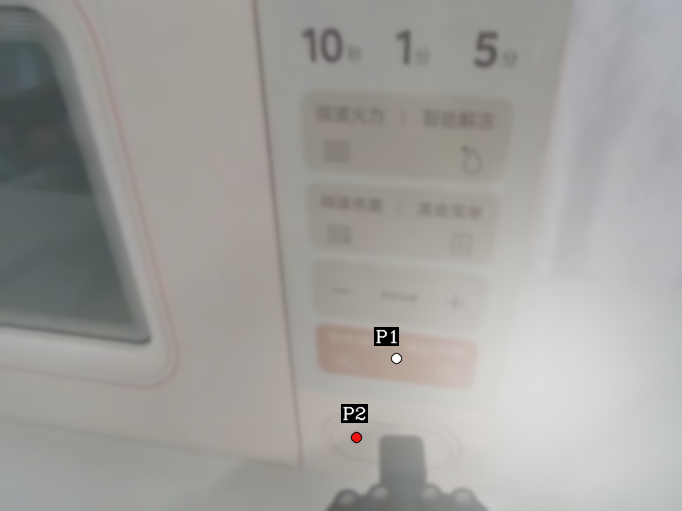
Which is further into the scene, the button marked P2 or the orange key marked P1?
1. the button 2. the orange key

1.

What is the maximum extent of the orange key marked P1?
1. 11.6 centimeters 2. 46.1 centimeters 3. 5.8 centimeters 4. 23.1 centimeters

3.

